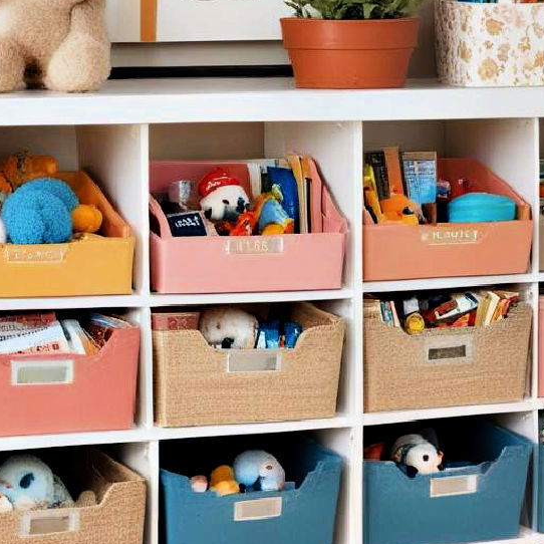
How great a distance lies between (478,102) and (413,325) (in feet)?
1.28

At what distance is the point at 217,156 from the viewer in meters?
2.92

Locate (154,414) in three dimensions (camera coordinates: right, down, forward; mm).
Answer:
(-190, 229, 2590)

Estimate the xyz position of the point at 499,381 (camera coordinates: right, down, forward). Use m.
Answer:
(0.39, 0.19, 2.75)

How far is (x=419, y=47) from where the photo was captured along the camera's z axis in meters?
3.04

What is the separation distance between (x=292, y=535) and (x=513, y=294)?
56 cm

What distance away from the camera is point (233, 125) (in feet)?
9.63

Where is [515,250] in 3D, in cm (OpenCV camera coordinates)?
(41, -4, 273)

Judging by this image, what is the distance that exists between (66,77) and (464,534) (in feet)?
3.36

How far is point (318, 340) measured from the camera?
261 centimetres

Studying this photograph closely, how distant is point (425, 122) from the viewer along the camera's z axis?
9.99 feet

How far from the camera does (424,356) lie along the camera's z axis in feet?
8.87

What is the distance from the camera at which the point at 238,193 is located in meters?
2.67

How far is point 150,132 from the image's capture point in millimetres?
2874

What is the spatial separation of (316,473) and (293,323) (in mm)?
264

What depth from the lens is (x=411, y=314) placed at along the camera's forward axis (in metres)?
2.74

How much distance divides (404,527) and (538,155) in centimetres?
68

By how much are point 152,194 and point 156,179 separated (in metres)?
0.03
